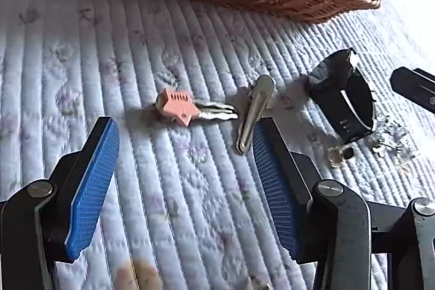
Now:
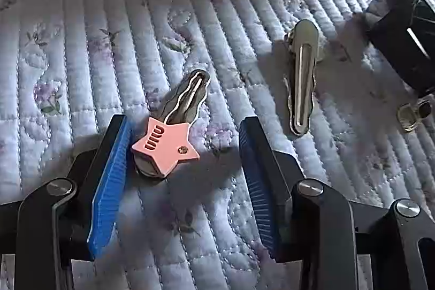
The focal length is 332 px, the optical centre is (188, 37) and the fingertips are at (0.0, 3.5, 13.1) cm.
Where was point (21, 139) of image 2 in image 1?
[44, 134]
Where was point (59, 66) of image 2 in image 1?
[77, 81]
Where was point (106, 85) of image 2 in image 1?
[115, 102]
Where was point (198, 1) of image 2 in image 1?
[185, 47]
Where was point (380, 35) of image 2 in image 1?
[319, 93]
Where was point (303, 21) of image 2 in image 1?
[263, 75]
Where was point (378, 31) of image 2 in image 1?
[317, 90]
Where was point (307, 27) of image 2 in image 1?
[267, 80]
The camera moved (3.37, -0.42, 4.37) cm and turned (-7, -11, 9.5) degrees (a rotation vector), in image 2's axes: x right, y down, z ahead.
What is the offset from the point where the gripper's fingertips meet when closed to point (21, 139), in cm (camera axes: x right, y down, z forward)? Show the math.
Match in image 1: (44, 134)
Lens distortion: too large to triangulate
Depth by eye ≈ 11.5 cm
Right of the camera ≈ -6.6 cm
Down from the camera ≈ 4.0 cm
Offset = (right, down, depth) − fingertips = (-6.6, 4.0, 11.5) − (0.0, 3.5, 13.1) = (-6.6, 0.5, -1.6) cm
If I closed now, would that point be between the fingertips? no
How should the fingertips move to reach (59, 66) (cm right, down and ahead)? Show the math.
Match in image 1: (77, 81)
Lens distortion: small
Corrected for the turn = (77, 81) rotated by (7, 11, -9.5) degrees = (150, 51)
Parallax in x = 150 − 59 = 91 px
Pixels from centre = 150 − 188 = -38 px
Depth = (focal length × move right − pixels from centre × move ahead) / parallax = (332 × 3.37 − (-38) × 4.37) / 91 = (1118.84 − (-166.06)) / 91 = 1284.9 / 91 = 14.1 cm
Right of the camera ≈ -5.8 cm
Down from the camera ≈ 1.3 cm
Offset = (right, down, depth) − fingertips = (-5.8, 1.3, 14.1) − (0.0, 3.5, 13.1) = (-5.8, -2.2, 1.0) cm
If I closed now, would that point be between the fingertips? no
